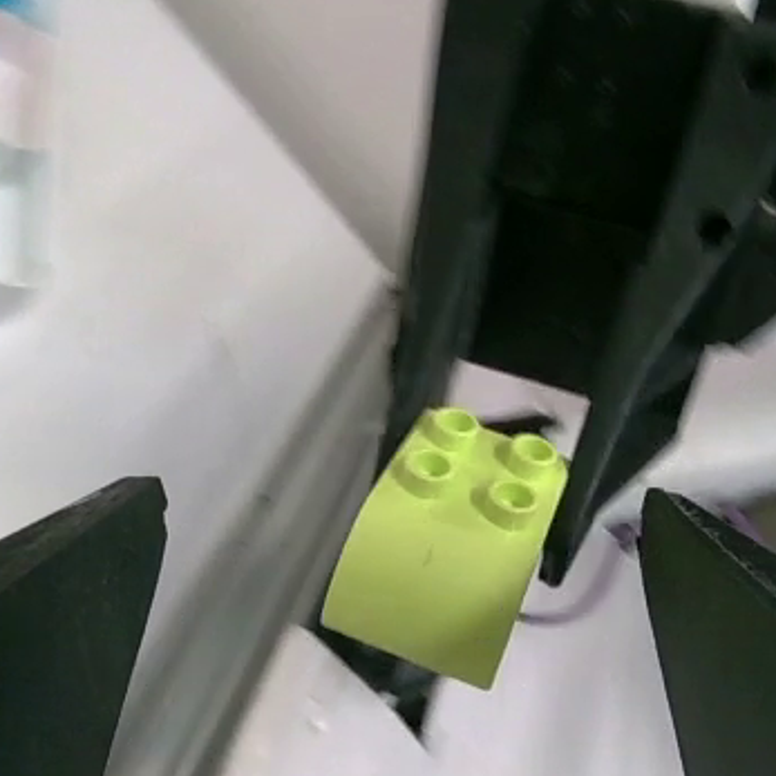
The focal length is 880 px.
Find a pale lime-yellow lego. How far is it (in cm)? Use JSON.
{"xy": [448, 533], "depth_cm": 15.7}
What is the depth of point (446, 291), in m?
0.190
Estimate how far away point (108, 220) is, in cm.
54.6
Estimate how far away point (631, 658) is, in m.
0.817
